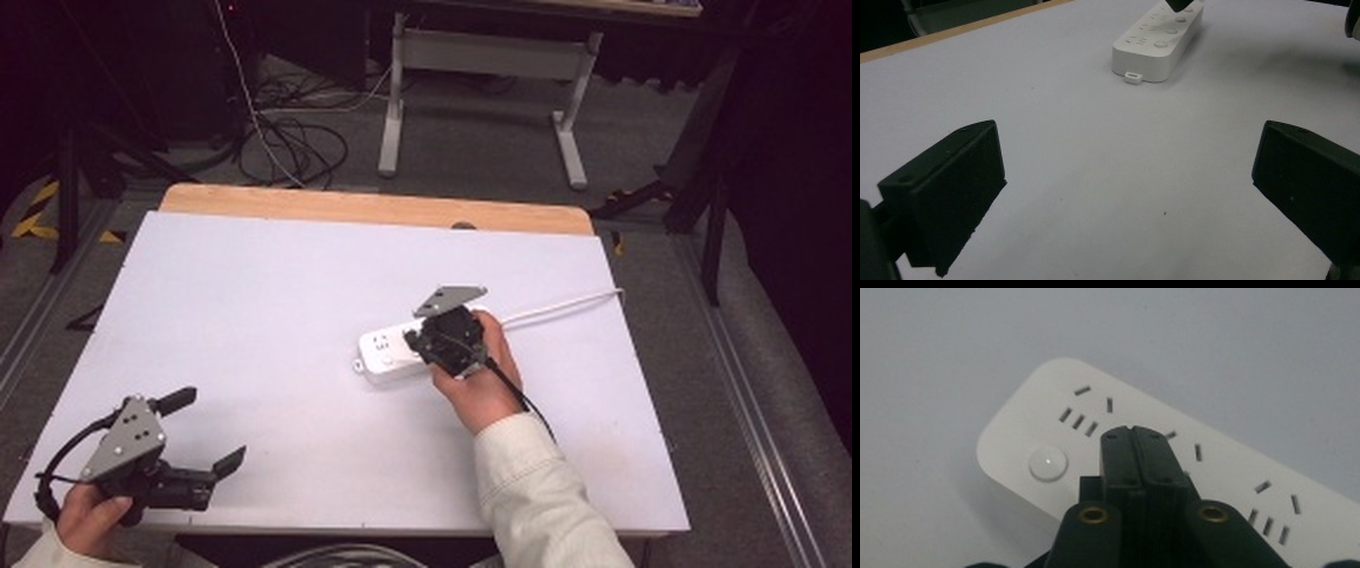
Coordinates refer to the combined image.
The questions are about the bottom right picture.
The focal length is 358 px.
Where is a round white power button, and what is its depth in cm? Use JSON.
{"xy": [1047, 463], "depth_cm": 13.7}
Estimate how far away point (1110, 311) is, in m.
0.22
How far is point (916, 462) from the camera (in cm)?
16.9
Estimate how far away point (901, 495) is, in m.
0.16
